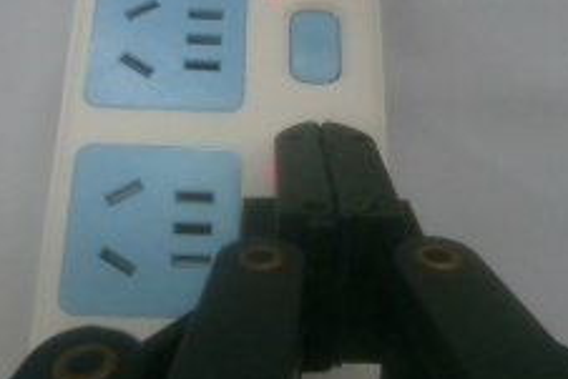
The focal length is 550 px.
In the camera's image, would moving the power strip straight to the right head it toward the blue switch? yes
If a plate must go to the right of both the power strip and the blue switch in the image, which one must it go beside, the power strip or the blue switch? the blue switch
